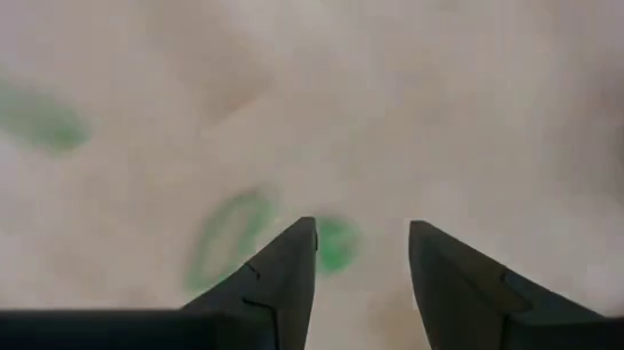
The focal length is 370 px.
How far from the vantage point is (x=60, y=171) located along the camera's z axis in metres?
0.23

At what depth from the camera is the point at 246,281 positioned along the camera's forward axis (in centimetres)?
6.8

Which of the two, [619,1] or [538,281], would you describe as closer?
[619,1]

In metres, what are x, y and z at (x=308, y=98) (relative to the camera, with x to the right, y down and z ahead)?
(-0.002, -0.044, 0.212)

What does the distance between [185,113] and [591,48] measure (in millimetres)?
234

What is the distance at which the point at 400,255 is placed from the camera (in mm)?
241

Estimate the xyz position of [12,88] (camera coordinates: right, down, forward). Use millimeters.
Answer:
(-165, -48, 213)

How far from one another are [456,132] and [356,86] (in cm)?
6.6

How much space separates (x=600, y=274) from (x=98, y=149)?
1.093ft

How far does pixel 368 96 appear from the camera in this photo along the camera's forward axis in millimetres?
211

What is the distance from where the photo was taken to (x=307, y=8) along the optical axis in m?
0.20

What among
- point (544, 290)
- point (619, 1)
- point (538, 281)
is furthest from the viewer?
point (538, 281)

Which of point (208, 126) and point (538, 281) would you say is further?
point (538, 281)

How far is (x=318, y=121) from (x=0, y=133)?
0.595 feet

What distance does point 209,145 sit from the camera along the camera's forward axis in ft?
0.72

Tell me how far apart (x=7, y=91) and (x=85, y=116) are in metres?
0.04

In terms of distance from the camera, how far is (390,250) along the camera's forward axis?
0.788 ft

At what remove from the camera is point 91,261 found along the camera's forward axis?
244mm

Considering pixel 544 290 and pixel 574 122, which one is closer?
pixel 544 290

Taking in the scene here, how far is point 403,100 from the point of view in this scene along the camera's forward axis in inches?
8.34

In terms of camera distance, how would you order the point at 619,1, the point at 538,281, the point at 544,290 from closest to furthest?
the point at 544,290, the point at 619,1, the point at 538,281

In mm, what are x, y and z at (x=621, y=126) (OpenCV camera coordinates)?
(188, -29, 214)

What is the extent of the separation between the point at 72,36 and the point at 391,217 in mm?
207
